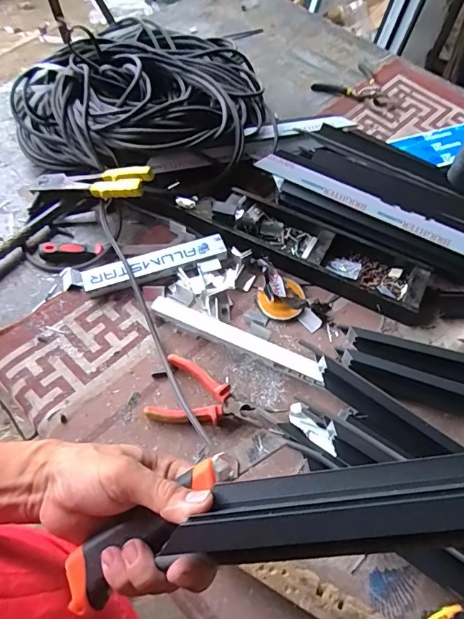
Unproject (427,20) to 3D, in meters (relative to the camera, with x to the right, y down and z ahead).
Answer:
(0.783, -1.160, 1.836)

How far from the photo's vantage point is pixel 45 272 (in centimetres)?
77.1

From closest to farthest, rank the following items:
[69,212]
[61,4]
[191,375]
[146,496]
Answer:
[146,496], [191,375], [69,212], [61,4]

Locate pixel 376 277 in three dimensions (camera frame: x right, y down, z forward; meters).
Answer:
(0.246, -0.054, 0.779)

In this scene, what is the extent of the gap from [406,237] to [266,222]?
0.241 meters

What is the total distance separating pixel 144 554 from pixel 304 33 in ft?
4.064

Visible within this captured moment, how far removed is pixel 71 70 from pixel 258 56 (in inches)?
19.22

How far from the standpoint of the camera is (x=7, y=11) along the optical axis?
2.291 m

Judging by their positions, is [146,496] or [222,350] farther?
[222,350]

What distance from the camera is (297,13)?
3.862 ft

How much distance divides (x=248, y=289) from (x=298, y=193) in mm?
209

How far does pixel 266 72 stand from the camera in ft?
3.531

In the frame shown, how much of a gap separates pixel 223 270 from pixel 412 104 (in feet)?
2.030

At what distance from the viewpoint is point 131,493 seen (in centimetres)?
29.0

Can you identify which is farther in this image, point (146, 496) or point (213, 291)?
point (213, 291)

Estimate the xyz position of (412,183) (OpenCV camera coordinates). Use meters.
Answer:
(0.332, -0.233, 0.843)

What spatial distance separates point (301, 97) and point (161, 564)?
1.014 metres

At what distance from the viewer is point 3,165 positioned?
0.889 metres

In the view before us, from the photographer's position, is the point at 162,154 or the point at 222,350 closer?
the point at 222,350

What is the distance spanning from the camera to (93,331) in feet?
2.349

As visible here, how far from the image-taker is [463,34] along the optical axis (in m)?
1.900

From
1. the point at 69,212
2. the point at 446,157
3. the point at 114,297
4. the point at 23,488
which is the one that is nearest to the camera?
the point at 23,488

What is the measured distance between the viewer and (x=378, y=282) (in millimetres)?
771
